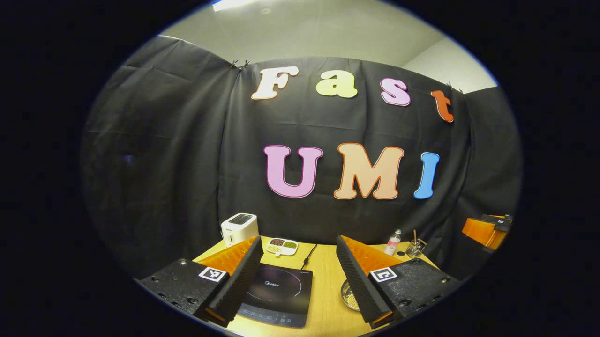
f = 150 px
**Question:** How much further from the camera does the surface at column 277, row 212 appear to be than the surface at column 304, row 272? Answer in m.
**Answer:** Roughly 0.322 meters

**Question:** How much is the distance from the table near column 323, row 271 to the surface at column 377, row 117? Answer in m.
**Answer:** Roughly 0.874 meters

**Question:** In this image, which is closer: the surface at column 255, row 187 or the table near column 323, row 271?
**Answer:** The table near column 323, row 271

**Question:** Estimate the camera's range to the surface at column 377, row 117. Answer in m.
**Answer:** Roughly 0.659 meters

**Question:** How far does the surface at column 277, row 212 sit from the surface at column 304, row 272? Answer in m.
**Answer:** Roughly 0.393 meters

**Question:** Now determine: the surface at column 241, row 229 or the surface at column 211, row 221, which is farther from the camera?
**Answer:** The surface at column 211, row 221

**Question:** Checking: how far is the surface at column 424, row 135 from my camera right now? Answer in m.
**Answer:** Roughly 0.613 meters

